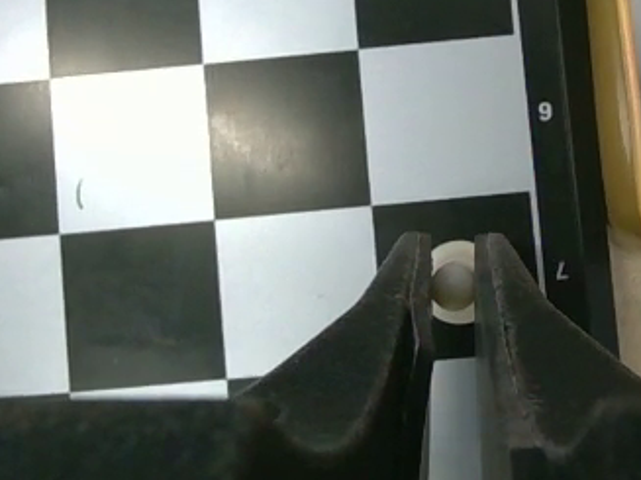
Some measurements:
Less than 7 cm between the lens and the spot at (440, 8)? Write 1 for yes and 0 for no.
0
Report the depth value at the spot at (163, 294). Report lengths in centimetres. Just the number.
17.8
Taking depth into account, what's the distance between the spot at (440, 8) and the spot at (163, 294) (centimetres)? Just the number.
7.9
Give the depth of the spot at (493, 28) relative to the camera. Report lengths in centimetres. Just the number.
16.5
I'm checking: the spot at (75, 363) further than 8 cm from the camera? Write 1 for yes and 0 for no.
1
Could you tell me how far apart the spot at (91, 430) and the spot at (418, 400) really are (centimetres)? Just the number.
7.5
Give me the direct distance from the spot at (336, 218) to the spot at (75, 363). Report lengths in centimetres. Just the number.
5.9
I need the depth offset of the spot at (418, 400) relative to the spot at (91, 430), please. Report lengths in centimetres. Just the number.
7.0
